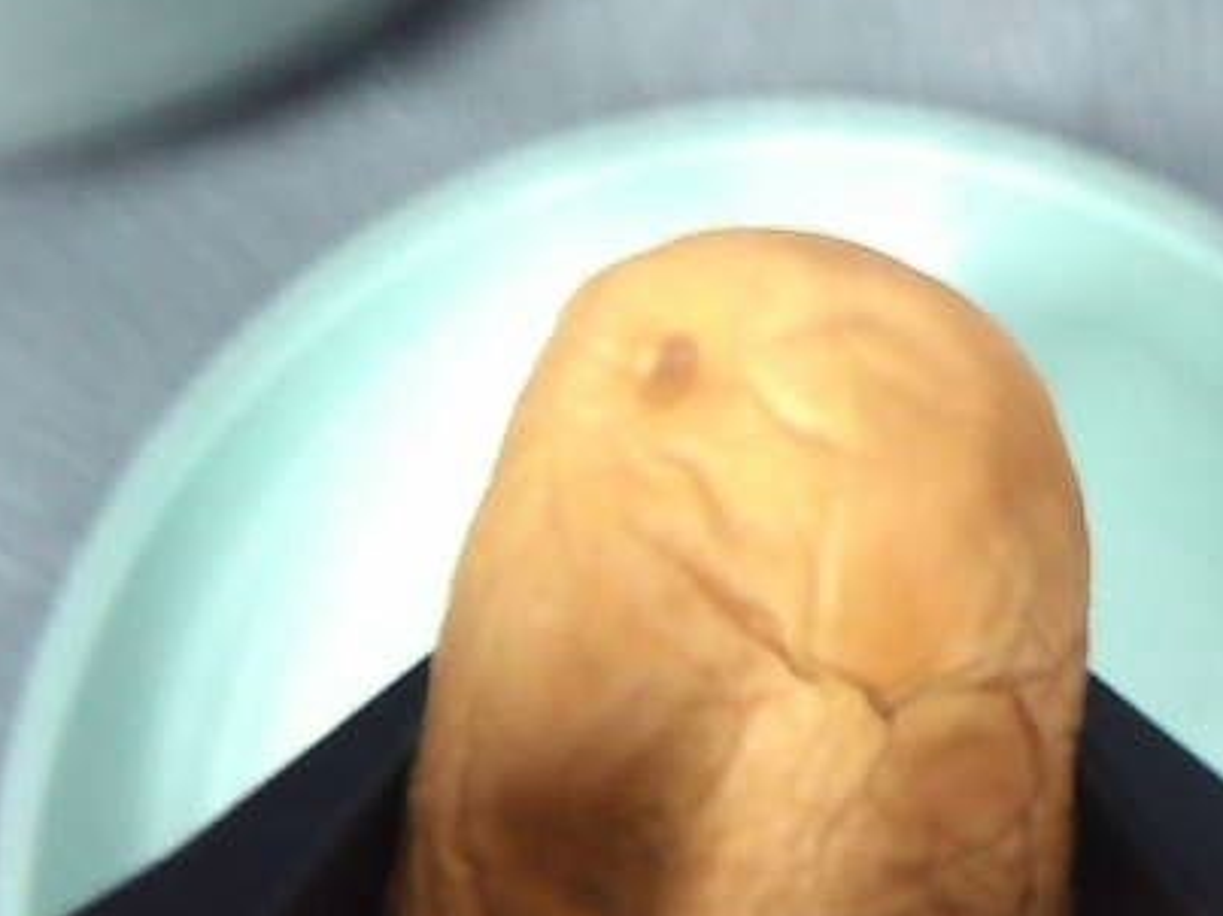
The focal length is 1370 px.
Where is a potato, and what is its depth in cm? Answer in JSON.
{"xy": [741, 802], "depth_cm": 8.7}
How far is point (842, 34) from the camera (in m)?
0.229
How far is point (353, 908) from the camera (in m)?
0.091
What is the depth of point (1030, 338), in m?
0.201
